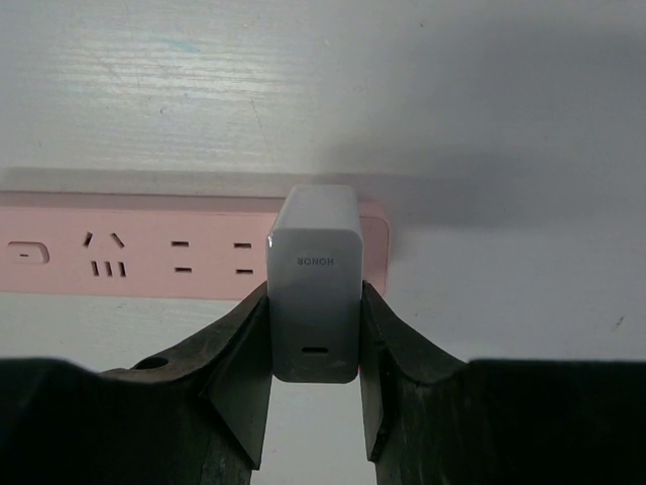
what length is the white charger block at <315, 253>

roughly 0.072 metres

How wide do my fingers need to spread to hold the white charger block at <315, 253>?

roughly 0.028 metres

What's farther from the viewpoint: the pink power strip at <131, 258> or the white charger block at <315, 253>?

the pink power strip

